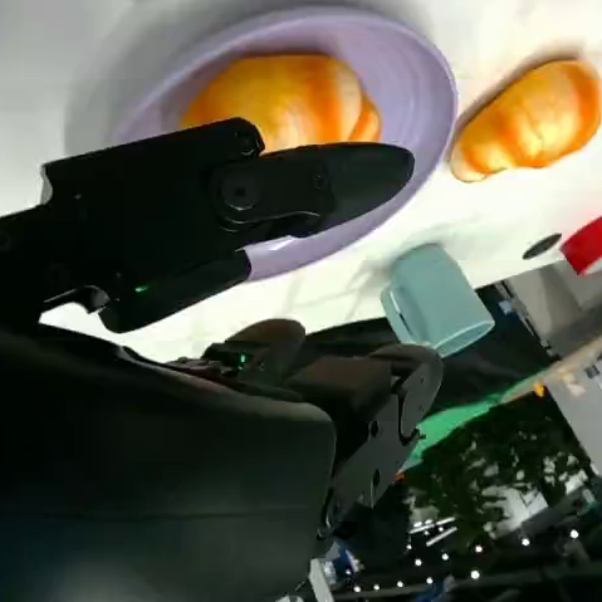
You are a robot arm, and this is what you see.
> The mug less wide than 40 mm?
Nope.
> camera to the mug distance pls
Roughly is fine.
I'd say 468 mm.
